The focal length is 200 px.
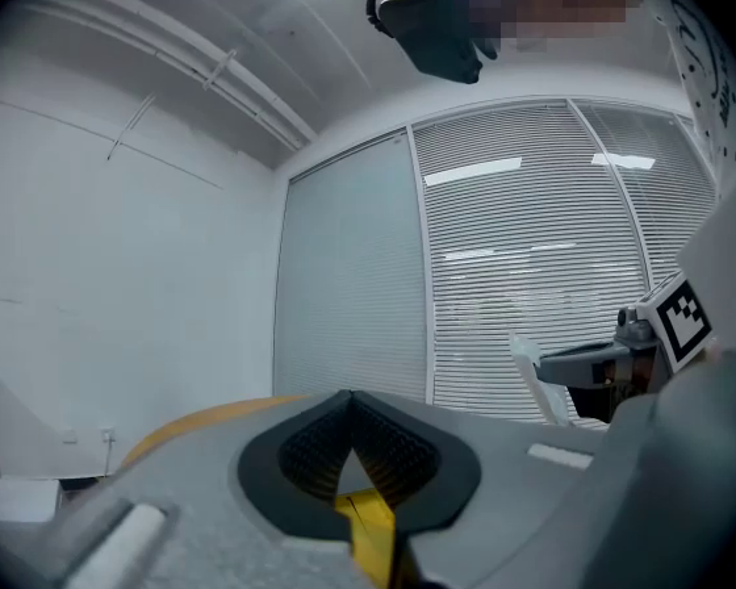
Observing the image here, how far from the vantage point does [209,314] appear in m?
1.11

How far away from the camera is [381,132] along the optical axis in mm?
1182

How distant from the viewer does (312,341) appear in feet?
3.95

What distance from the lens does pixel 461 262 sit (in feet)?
2.91

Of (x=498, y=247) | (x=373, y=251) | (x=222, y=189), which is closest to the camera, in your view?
(x=498, y=247)

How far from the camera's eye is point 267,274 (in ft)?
4.85

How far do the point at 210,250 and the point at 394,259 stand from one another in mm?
1273

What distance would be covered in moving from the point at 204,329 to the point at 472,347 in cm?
157.3

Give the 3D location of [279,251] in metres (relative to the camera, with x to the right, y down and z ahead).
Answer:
(-0.705, -0.345, 1.474)

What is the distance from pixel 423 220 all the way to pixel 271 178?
5.338 feet

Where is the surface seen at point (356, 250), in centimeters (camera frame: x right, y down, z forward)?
(-6.5, -26.1, 115.6)

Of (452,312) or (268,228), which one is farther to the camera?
(268,228)

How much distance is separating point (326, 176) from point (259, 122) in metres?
0.81

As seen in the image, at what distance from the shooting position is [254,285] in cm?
144.2

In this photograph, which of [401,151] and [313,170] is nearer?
[401,151]

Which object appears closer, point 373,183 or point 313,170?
point 373,183

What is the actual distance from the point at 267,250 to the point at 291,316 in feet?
2.12

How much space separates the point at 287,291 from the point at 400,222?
2.985 feet

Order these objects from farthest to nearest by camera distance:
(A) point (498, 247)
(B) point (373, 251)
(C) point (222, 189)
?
1. (C) point (222, 189)
2. (B) point (373, 251)
3. (A) point (498, 247)

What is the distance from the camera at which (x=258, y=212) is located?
154.0cm

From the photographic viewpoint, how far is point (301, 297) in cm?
129.9

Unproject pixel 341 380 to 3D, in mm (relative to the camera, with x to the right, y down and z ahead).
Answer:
(-151, 496, 1075)

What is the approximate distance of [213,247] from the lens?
3.879ft
